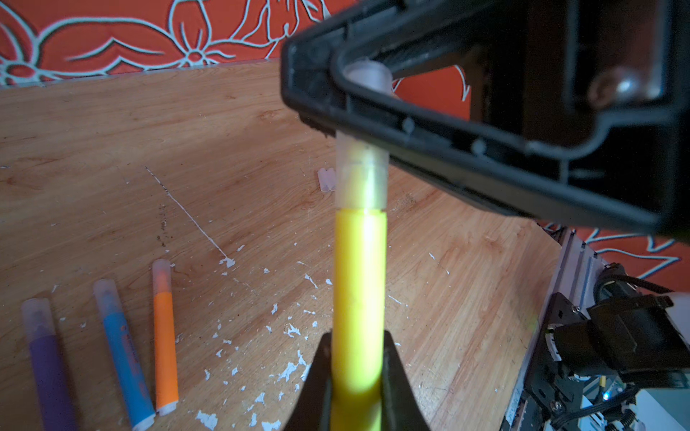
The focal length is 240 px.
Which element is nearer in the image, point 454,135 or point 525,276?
point 454,135

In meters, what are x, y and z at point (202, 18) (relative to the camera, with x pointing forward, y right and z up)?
(0.449, -0.276, 0.329)

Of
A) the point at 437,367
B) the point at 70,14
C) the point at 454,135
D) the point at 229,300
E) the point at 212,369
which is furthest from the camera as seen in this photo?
the point at 70,14

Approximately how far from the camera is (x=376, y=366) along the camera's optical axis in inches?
2.79

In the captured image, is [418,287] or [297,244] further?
[418,287]

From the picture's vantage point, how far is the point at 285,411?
9.33 inches

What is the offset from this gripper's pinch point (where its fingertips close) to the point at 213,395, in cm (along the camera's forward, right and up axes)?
(13.3, -12.9, -11.4)

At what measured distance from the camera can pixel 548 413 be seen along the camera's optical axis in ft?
1.033

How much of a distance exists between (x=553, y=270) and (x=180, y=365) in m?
0.606

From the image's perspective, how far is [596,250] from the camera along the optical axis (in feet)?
1.829

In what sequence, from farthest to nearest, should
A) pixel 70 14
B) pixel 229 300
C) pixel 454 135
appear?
pixel 70 14 > pixel 229 300 > pixel 454 135

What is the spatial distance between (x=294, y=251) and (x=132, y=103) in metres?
0.338

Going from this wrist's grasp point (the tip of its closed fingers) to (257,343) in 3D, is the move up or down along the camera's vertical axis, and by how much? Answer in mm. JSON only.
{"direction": "down", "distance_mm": 85}

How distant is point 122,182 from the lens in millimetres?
306

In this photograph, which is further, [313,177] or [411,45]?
[313,177]

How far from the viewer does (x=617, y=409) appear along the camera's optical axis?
349 millimetres

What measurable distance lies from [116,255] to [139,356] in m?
0.106

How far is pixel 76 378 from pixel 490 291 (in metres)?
0.497

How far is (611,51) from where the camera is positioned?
47 millimetres

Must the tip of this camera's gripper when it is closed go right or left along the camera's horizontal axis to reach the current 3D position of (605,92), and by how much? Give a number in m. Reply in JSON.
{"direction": "right", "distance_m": 0.049}

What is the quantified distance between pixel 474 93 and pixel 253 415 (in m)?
0.296

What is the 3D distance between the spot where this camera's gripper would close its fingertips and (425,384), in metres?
0.260

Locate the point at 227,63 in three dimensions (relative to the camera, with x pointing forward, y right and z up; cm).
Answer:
(52.9, -27.1, 29.5)

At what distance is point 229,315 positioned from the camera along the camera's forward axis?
265mm

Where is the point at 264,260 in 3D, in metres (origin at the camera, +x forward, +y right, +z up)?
(0.309, -0.111, -0.064)

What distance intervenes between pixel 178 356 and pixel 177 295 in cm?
5.7

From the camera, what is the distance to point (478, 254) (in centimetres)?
43.1
